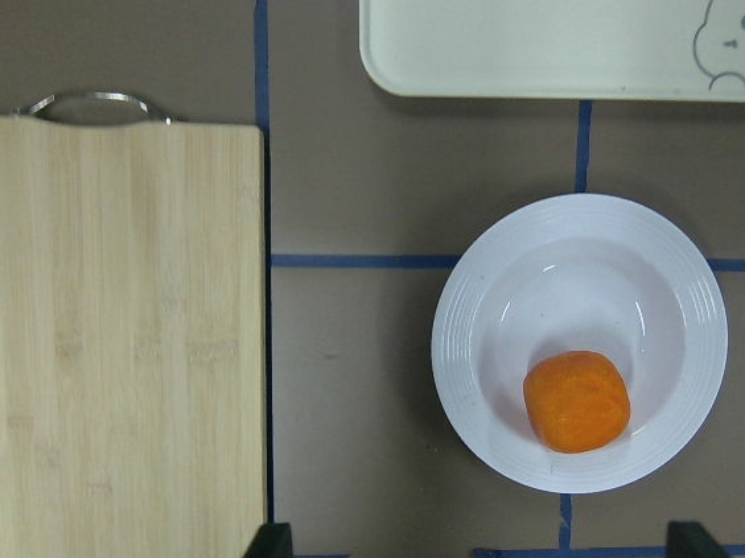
Q: Depth reading at the orange?
A: About 0.422 m.
Q: Could you tell me how far to the left or right the white round plate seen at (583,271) is from the fingers?
A: Right: 0.104 m.
Q: Is the orange leftward or rightward of the gripper?
A: Right.
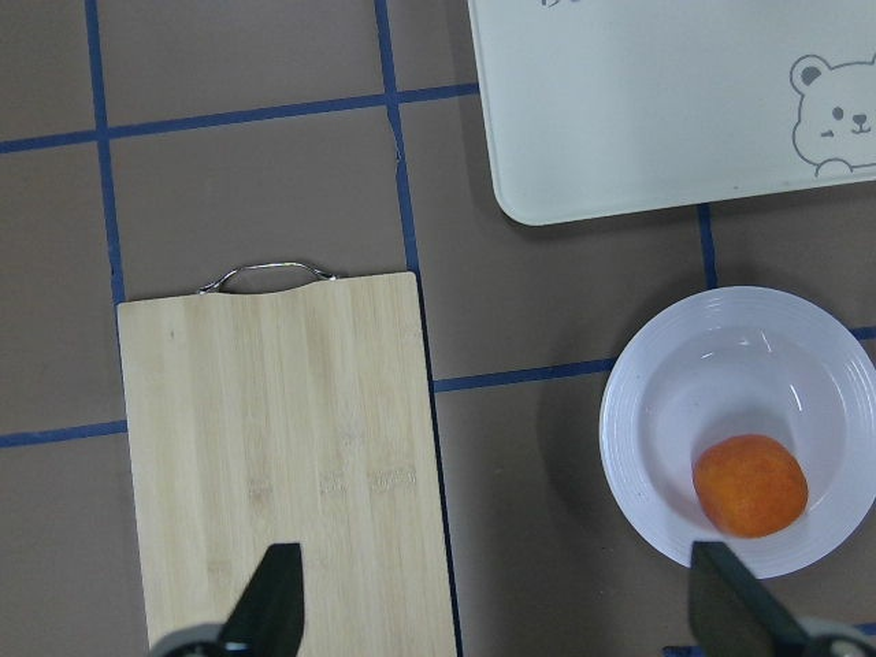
Q: Depth reading at the orange?
A: About 0.448 m.
Q: Could you tell me how far to the left or right the orange is from the fingers?
A: Right: 0.203 m.
Q: Is the white round plate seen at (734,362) leftward or rightward of the gripper?
A: Right.
